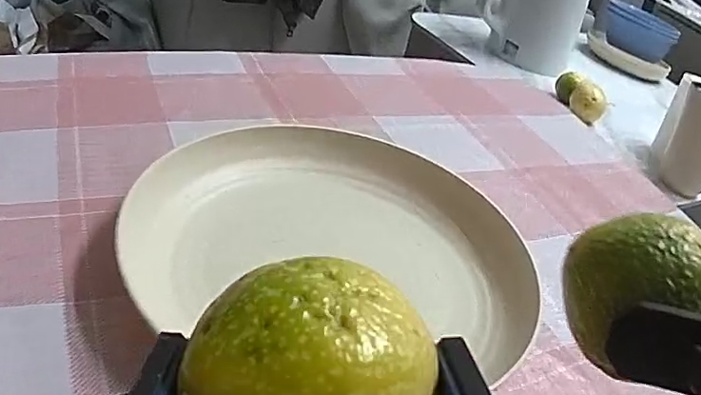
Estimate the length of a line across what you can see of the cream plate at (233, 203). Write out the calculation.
Real size ≈ 20.0 cm
Edge pixels: (120, 210), (536, 276)
Size in pixels = √((536 − 120)² + (276 − 210)²) = 421 px
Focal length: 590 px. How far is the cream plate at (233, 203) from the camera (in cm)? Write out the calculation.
Distance = focal length × real size / size in pixels = 590 × 20.0 / 421 = 28.0 cm
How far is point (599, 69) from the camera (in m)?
1.008
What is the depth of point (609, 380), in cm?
25.3
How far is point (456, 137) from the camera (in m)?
0.433
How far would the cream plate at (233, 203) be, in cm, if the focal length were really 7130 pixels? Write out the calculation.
Distance = focal length × real size / size in pixels = 7130 × 20.0 / 421 = 338.7 cm
